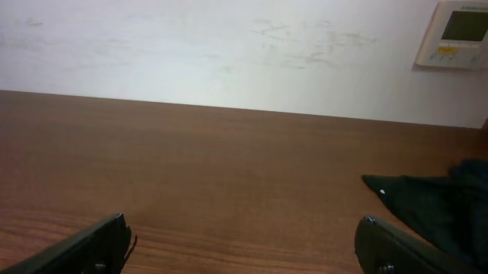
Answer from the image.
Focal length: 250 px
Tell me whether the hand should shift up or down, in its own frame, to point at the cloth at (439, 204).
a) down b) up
a
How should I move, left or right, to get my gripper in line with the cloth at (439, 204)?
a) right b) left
a
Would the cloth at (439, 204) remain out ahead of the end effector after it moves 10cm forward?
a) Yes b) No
a
